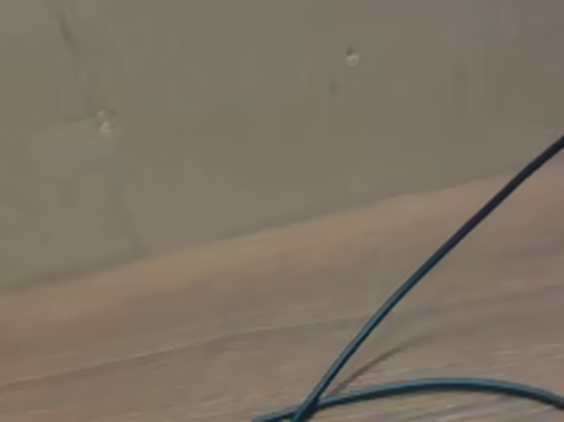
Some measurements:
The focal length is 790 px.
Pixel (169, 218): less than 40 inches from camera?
yes
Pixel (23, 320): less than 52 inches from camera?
yes
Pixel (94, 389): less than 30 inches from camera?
yes
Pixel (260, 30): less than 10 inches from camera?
no
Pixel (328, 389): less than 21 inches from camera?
yes
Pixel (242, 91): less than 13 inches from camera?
no
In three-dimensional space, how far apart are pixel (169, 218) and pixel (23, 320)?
5.6 inches
